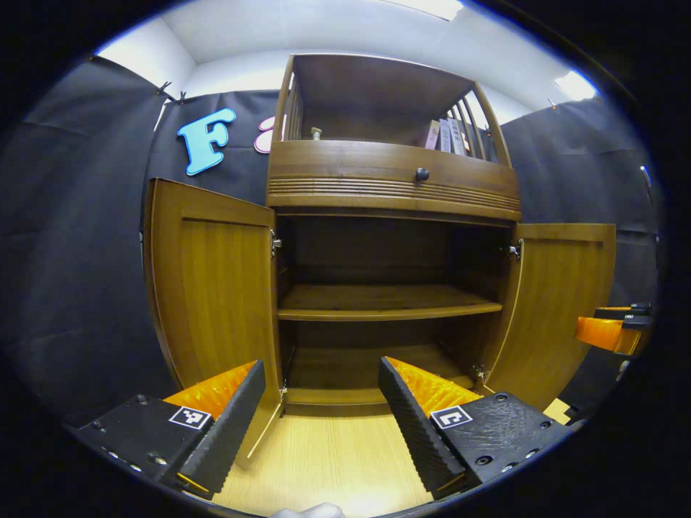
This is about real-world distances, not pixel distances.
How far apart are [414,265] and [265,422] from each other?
65.9 cm

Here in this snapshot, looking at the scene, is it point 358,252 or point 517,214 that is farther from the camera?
point 358,252

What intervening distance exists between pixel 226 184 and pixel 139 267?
0.454 meters

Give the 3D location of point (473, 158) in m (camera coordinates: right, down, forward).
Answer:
(0.265, -0.230, 0.374)

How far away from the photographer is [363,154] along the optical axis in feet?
1.184

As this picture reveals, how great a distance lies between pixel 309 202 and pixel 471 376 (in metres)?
0.636

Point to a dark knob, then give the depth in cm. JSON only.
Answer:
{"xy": [422, 174], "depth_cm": 35.7}

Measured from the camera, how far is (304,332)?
0.722 metres

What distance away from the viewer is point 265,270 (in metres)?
0.345

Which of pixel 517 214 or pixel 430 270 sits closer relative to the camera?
pixel 517 214

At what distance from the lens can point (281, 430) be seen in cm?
39.2

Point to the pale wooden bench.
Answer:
[330, 460]

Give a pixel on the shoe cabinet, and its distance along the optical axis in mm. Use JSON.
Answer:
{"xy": [388, 193], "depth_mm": 368}

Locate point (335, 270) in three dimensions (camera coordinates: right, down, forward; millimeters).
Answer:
(-32, 39, 705)

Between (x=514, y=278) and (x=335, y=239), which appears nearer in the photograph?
(x=514, y=278)

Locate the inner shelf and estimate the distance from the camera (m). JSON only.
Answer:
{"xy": [384, 302], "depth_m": 0.482}

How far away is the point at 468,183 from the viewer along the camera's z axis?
37.6cm

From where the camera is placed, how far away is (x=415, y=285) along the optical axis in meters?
0.655

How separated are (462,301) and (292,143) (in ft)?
1.686

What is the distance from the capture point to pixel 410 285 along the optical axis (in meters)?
0.651

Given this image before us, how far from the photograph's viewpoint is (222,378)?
0.321 ft
